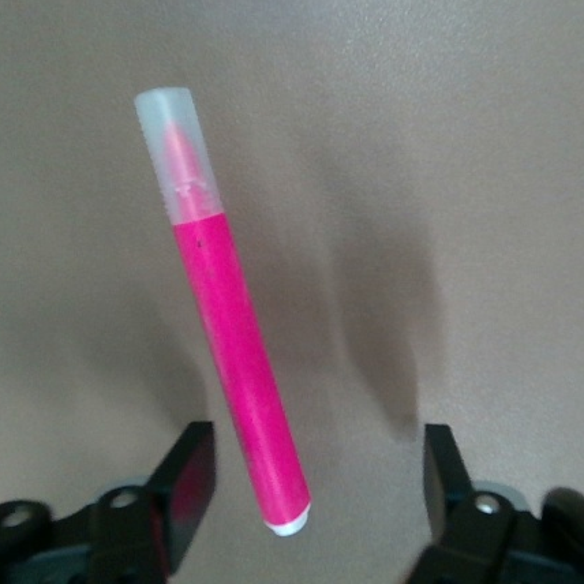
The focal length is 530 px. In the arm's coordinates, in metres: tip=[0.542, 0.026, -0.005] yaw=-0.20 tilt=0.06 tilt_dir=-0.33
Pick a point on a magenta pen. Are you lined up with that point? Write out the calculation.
Magenta pen: at (225, 326)
Where the gripper would land: (313, 449)
Error right in the picture ≈ -0.023 m
Error up in the picture ≈ 0.043 m
Picture right, in the arm's axes = (cos(yaw), sin(yaw)) = (cos(-0.20), sin(-0.20)) = (0.980, -0.199)
Picture up, in the arm's axes = (-sin(yaw), cos(yaw)) = (0.199, 0.980)
Move = error right × picture right + error up × picture up = -0.023 × (0.980, -0.199) + 0.043 × (0.199, 0.980) = (-0.014, 0.047) m
Goal = tip + move = (0.542, 0.026) + (-0.014, 0.047) = (0.528, 0.073) m
Distance to move = √((-0.014)² + 0.047²) = 0.049 m
Lined up (within 0.02 m)? 0.049 ≥ 0.02, so no
